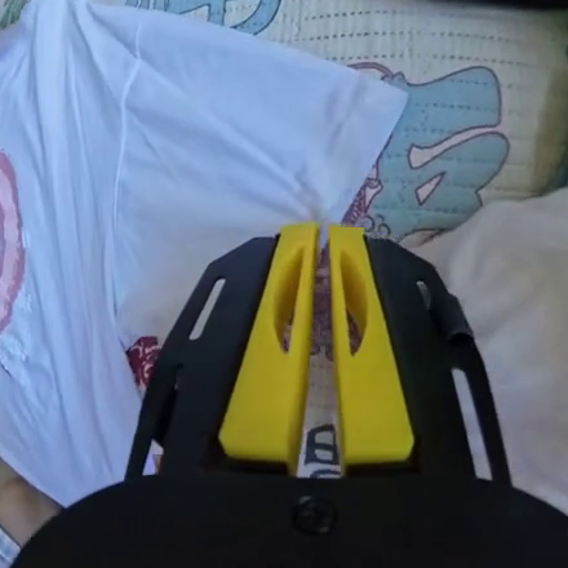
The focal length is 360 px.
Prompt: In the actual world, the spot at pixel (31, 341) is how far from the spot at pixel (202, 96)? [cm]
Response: 28.0 centimeters

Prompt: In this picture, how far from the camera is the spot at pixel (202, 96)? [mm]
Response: 180 millimeters

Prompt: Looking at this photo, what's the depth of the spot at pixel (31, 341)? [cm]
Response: 30.4 centimeters

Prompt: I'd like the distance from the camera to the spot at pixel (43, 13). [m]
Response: 0.214 meters

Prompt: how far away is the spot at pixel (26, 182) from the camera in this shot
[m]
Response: 0.261 meters

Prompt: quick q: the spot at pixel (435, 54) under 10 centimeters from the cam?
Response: No

